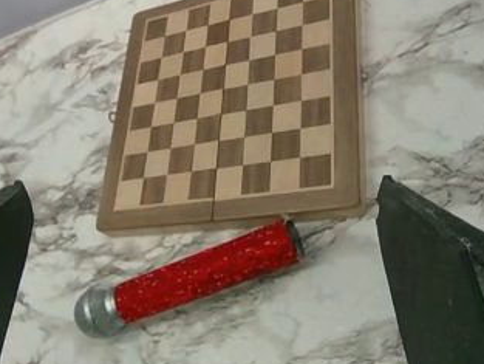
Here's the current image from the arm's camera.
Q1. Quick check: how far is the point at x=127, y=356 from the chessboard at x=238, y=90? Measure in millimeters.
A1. 289 mm.

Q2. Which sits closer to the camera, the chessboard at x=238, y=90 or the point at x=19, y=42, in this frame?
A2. The chessboard at x=238, y=90.

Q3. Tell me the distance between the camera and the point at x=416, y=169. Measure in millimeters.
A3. 548 mm.

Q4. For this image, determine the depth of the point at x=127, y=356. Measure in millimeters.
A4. 608 mm.

